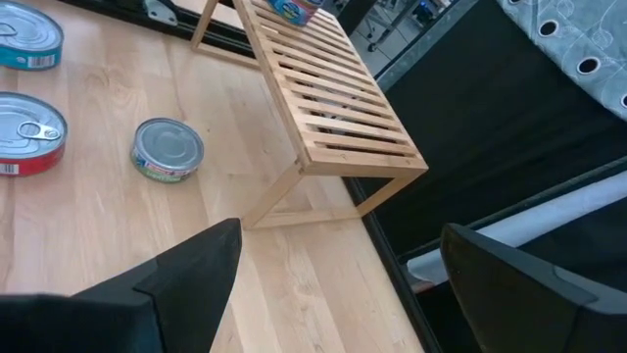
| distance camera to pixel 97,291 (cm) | 5.9 |
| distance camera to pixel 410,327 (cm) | 52.5 |
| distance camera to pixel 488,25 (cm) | 118.2 |
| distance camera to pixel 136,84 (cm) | 47.4 |
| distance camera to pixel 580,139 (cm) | 102.0 |
